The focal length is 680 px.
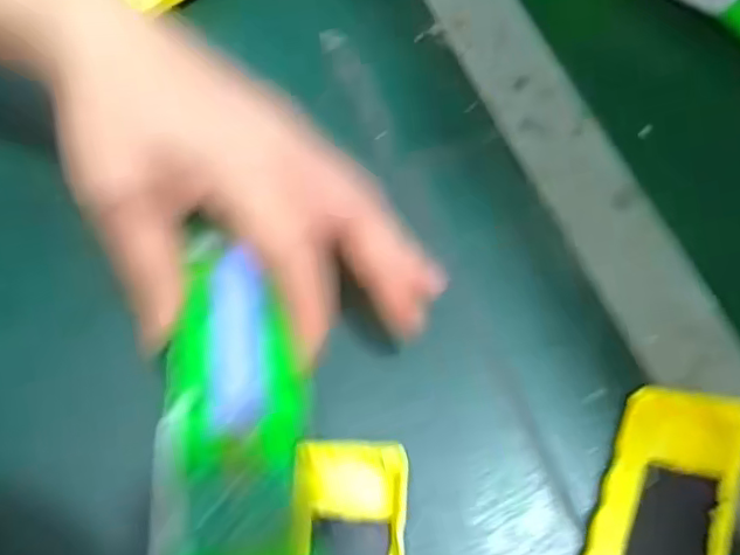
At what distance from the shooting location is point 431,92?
1.108ft

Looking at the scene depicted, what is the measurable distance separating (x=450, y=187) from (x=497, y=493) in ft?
0.448

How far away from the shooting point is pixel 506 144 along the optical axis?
12.81 inches

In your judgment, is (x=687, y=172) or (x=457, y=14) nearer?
(x=457, y=14)

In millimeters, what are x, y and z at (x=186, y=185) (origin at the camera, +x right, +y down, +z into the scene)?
(-60, -30, 224)

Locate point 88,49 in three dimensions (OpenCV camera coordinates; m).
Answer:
(-0.094, -0.076, 0.229)

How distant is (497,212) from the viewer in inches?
12.31

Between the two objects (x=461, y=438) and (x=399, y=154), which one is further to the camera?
(x=399, y=154)

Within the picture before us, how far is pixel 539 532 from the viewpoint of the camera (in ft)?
0.873

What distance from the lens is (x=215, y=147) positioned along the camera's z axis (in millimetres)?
223

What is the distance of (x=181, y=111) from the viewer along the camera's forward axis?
0.224 metres

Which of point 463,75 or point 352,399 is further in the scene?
point 463,75

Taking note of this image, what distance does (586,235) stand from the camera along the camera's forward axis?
0.309m

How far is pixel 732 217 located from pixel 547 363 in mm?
253

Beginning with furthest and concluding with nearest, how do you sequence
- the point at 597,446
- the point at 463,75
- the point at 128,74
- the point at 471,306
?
the point at 463,75
the point at 471,306
the point at 597,446
the point at 128,74

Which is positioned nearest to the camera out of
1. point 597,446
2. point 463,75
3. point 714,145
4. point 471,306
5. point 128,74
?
point 128,74

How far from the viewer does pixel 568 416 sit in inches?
11.03

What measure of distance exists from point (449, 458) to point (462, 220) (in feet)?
0.347

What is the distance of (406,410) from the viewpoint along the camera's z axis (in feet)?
0.948

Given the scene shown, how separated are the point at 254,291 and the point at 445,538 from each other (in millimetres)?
126

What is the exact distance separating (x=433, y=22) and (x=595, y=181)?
116 millimetres

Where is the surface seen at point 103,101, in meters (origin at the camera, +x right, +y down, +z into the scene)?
(-0.087, -0.057, 0.224)

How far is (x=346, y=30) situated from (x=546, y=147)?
118 mm
